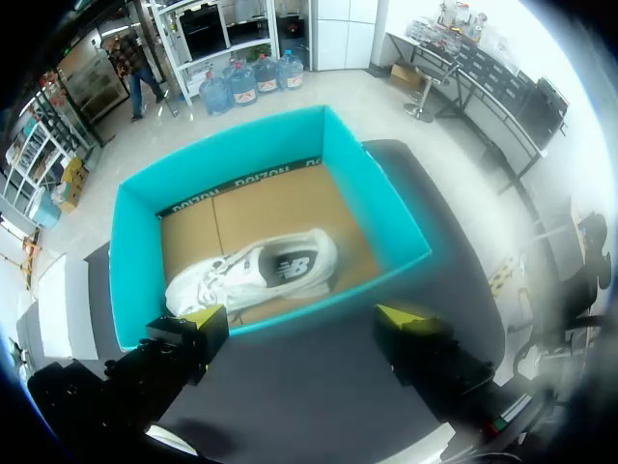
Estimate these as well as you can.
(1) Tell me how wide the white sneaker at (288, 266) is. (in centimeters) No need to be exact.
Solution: 7
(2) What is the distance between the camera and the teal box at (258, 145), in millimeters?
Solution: 331
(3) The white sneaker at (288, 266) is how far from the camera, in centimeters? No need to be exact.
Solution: 29
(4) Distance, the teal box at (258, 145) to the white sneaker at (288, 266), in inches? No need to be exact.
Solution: 8
